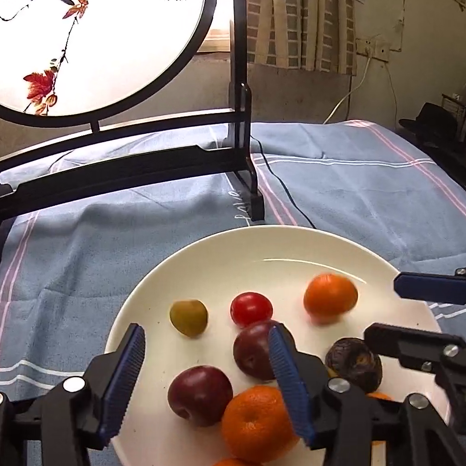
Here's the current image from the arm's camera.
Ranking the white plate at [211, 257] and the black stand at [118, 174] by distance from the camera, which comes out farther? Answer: It's the black stand.
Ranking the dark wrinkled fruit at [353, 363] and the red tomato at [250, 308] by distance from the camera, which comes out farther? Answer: It's the red tomato.
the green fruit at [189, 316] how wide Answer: 2.8 centimetres
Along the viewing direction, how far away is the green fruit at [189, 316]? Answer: I'd say 19.7 centimetres.
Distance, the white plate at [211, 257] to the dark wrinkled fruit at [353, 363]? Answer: That's roughly 14.4 centimetres.
